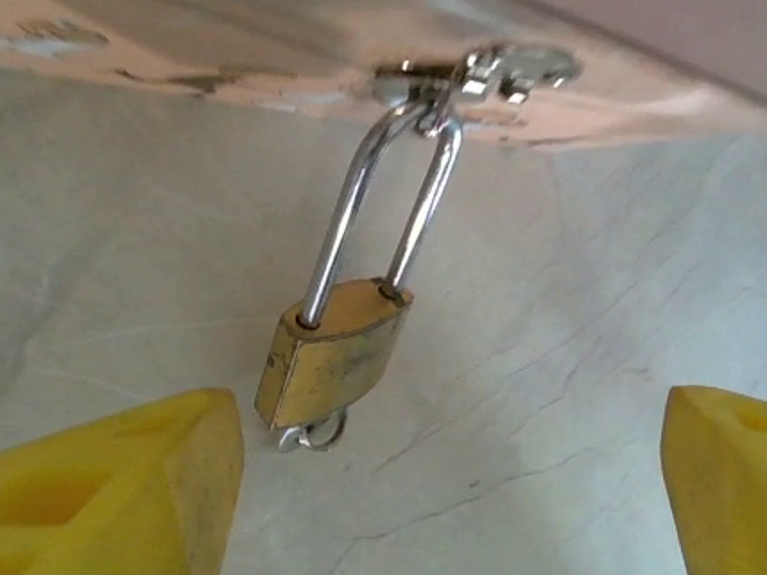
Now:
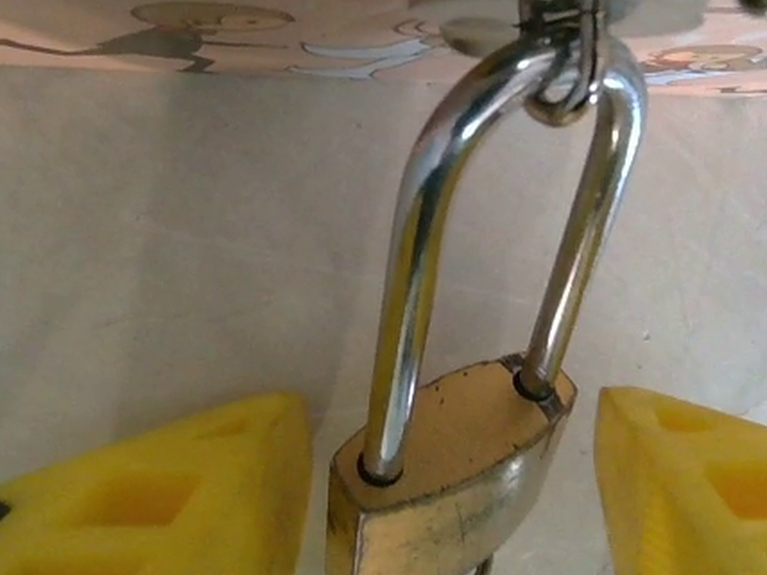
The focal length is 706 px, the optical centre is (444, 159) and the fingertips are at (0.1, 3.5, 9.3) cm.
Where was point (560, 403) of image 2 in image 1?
[403, 302]
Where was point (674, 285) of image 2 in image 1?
[465, 263]
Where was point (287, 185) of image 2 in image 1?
[237, 171]
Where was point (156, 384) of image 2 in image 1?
[154, 288]
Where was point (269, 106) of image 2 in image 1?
[231, 123]
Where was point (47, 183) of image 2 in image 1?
[100, 156]
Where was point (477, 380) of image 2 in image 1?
[358, 287]
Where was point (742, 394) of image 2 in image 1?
[504, 339]
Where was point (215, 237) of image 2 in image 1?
[194, 199]
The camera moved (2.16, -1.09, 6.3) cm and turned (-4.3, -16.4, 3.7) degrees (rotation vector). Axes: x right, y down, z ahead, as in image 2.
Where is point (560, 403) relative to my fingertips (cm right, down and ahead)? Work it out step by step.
In image 1: (403, 302)
Lens distortion: small
Corrected for the turn = (403, 302) rotated by (4.3, 16.4, -3.7) degrees = (615, 246)
Shift in y = 246 − 403 = -157 px
Pixels from centre = 246 − 159 = 87 px
Depth = (focal length × move down − pixels from centre × move ahead) ÷ shift = (706 × (-1.09) − 87 × 6.3) ÷ (-157) = (-769.54 − 548.1) ÷ (-157) = -1317.64 ÷ (-157) = 8.4 cm
Right of the camera = (x − centre x) × depth ÷ focal length = (560 − 444) × 8.4 ÷ 706 = 1.4 cm
Down from the camera = (y − centre y) × depth ÷ focal length = (403 − 159) × 8.4 ÷ 706 = 2.9 cm
From the fingertips = (right, down, depth) − fingertips = (1.4, 2.9, 8.4) − (0.1, 3.5, 9.3) = (1.3, -0.6, -0.9) cm
Between the fingers? yes
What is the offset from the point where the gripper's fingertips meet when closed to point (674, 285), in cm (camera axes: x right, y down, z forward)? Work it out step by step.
In image 1: (465, 263)
Lens distortion: small
Corrected for the turn = (465, 263) rotated by (4.3, 16.4, -3.7) degrees = (679, 205)
Shift in y = 205 − 285 = -80 px
Pixels from centre = 205 − 159 = 46 px
Depth = (focal length × move down − pixels from centre × move ahead) ÷ shift = (706 × (-1.09) − 46 × 6.3) ÷ (-80) = (-769.54 − 289.8) ÷ (-80) = -1059.34 ÷ (-80) = 13.2 cm
Right of the camera = (x − centre x) × depth ÷ focal length = (674 − 444) × 13.2 ÷ 706 = 4.3 cm
Down from the camera = (y − centre y) × depth ÷ focal length = (285 − 159) × 13.2 ÷ 706 = 2.4 cm
From the fingertips = (right, down, depth) − fingertips = (4.3, 2.4, 13.2) − (0.1, 3.5, 9.3) = (4.2, -1.1, 3.9) cm
Between the fingers? no
